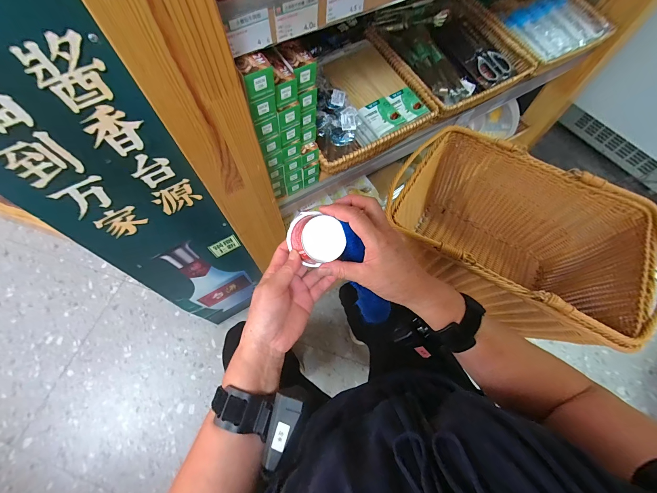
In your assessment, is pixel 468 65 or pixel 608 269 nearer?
pixel 608 269

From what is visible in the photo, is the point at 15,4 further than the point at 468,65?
No

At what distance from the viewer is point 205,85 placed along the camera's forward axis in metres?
0.316

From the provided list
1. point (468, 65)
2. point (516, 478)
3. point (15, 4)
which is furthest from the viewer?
point (468, 65)

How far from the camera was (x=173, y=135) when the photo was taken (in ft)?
1.119

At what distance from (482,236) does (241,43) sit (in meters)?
0.738

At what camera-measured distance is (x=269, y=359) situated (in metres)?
0.297

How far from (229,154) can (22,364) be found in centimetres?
132.2

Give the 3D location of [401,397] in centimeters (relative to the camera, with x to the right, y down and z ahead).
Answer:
(8.3, 17.2, 31.9)

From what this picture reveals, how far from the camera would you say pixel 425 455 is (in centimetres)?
21.2

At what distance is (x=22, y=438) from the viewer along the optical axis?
0.957 meters

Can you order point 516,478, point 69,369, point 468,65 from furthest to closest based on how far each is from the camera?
point 69,369, point 468,65, point 516,478

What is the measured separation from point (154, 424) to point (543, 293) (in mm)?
1223

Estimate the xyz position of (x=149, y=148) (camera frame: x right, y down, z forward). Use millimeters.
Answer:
(-245, -134, 380)

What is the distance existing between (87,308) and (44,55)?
122.0 centimetres

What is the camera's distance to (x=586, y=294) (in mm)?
584

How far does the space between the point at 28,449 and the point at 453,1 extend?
6.758ft

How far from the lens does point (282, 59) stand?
1.386ft

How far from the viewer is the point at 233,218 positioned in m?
0.540

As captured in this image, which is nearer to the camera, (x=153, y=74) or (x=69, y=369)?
(x=153, y=74)

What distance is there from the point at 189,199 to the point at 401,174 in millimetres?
408

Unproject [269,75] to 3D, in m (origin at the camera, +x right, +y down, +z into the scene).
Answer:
(-0.079, -0.226, 0.368)

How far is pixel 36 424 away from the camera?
0.967 meters
